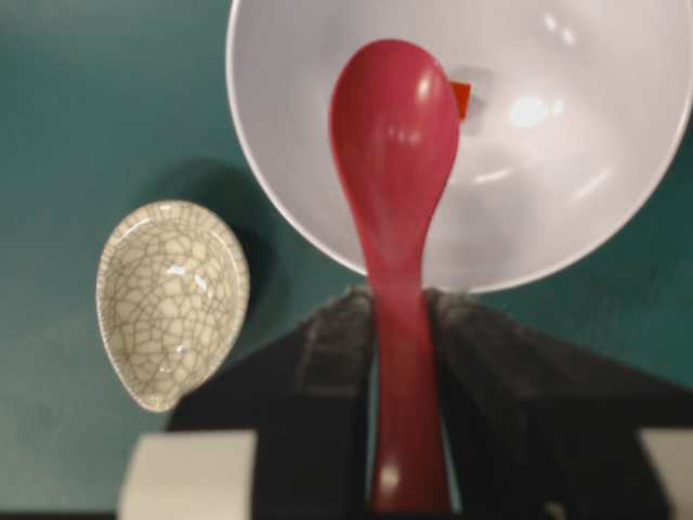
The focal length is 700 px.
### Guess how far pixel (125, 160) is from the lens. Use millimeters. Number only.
308

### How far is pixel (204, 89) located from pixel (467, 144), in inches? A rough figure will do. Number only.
5

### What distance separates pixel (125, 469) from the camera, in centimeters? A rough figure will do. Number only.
33

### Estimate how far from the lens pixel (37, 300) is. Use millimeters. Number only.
318

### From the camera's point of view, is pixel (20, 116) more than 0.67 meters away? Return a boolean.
false

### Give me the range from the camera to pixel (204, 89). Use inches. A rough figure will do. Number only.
12

